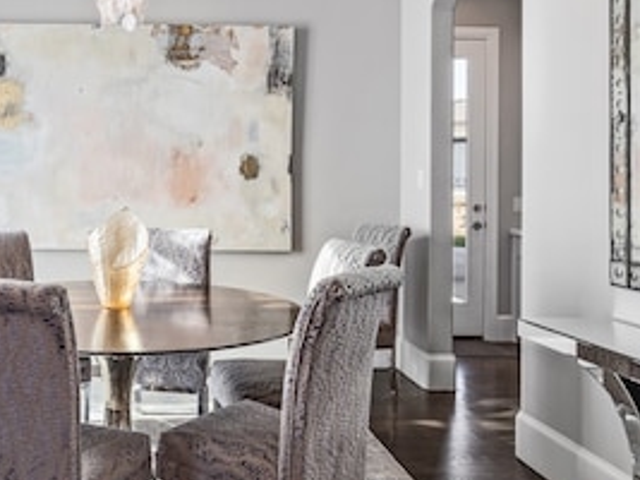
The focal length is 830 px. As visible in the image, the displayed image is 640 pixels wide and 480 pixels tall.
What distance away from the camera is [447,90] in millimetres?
5015

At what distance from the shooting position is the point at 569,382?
3.54 m

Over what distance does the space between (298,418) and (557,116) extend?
1.99 meters

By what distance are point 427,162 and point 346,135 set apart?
0.59 metres

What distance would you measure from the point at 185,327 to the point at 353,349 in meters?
0.55

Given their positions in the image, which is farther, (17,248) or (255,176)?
(255,176)

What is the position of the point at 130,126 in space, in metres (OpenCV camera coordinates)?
(-1.17, -0.71, 5.00)

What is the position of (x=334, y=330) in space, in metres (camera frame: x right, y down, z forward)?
(0.03, 0.22, 2.17)

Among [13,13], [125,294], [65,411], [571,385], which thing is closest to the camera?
[65,411]

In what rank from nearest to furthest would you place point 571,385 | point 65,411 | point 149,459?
point 65,411, point 149,459, point 571,385

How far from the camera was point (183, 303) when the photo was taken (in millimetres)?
3064

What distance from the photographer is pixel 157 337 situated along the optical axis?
2.37m

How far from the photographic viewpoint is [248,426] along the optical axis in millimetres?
2378

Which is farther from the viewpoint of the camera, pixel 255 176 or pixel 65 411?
pixel 255 176

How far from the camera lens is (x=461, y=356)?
19.9ft

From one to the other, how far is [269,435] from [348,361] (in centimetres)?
30

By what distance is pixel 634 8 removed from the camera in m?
3.02

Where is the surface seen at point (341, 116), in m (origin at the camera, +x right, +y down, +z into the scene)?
(0.12, -0.79, 5.37)

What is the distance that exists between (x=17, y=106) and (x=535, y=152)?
2971 millimetres

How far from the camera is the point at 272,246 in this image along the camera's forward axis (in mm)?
5246

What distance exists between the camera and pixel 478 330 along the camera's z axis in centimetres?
673

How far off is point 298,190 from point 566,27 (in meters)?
2.19

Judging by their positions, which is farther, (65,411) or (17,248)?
(17,248)
